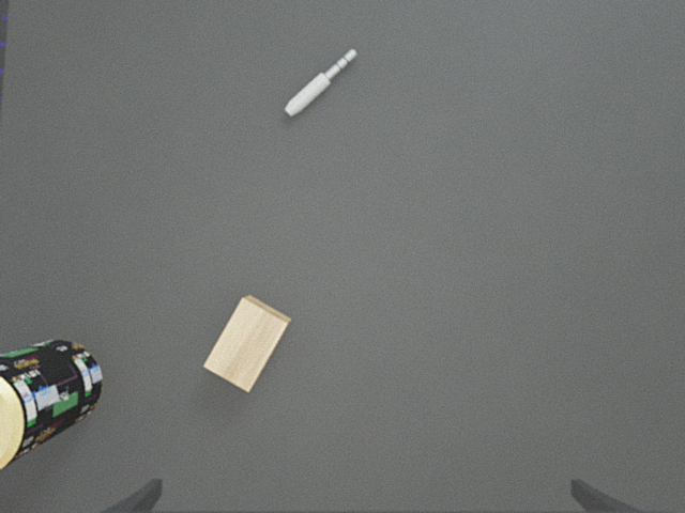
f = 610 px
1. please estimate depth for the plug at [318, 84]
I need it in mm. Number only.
459
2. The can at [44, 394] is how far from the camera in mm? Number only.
381
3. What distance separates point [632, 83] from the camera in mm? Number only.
467
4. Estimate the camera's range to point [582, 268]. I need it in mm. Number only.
468
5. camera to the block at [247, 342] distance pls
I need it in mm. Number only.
440
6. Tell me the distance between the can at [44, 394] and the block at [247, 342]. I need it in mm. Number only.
134
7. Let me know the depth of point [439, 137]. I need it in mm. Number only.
469
